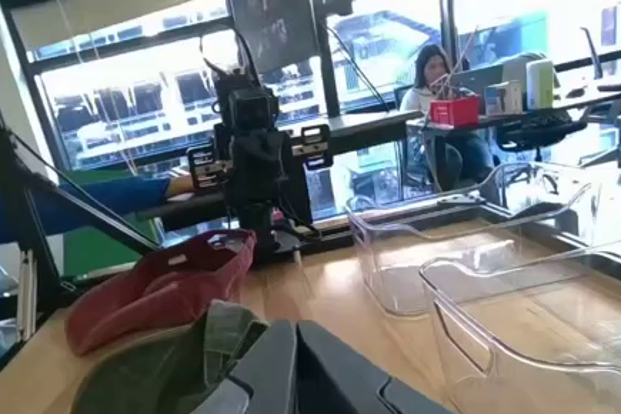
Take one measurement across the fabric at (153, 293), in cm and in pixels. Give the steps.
True span ≈ 27.0 cm
Edges: (65, 327), (251, 257)
Apparent span = √((251 - 65)² + (327 - 257)²) = 199 px
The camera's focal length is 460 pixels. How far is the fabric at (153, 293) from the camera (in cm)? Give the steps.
Depth = focal length · true span / apparent span = 460 · 27.0 / 199 = 62.4 cm
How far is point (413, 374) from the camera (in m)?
0.402
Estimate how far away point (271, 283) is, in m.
0.681
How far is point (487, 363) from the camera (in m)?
0.389
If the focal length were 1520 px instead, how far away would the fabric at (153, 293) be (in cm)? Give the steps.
Depth = focal length · true span / apparent span = 1520 · 27.0 / 199 = 206.2 cm
